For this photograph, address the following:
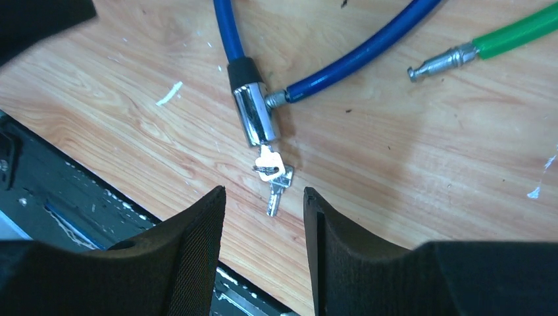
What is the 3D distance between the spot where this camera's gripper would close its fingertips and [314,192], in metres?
0.03

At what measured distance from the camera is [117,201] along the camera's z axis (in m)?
0.28

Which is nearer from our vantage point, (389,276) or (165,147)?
(389,276)

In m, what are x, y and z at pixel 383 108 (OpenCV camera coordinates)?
(0.067, -0.029, 0.175)

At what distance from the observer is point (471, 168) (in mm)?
159

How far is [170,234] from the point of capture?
82mm

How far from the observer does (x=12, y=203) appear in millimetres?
352

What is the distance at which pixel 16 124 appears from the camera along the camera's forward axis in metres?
0.34

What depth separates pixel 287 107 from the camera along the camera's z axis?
20.0cm

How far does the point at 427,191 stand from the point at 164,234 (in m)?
0.15

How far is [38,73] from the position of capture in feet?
1.04

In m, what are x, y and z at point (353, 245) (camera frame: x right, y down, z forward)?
(0.020, 0.023, 0.072)

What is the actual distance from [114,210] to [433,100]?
0.30 metres

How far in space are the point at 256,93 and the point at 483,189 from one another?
0.15 m

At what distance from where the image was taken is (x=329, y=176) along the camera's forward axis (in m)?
0.19

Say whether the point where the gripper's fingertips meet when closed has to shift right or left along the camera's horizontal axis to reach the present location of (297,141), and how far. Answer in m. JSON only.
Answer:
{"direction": "right", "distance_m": 0.020}

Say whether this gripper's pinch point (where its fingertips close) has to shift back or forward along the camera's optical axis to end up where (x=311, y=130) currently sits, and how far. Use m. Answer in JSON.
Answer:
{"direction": "forward", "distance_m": 0.045}

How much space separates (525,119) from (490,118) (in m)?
0.01

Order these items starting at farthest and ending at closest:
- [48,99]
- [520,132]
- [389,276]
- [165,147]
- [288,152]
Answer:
[48,99] > [165,147] > [288,152] > [520,132] > [389,276]

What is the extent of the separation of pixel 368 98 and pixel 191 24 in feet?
0.50

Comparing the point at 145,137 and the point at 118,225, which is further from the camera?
the point at 118,225

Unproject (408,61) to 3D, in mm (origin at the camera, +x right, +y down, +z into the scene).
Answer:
(78, -56, 167)

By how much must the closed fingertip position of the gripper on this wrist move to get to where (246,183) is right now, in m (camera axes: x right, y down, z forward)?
(-0.017, 0.001, 0.070)

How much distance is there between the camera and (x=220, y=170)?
228 millimetres

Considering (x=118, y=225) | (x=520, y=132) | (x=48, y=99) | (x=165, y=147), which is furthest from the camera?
(x=48, y=99)

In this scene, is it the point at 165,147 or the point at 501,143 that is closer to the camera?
the point at 501,143

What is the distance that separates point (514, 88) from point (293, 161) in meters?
0.13
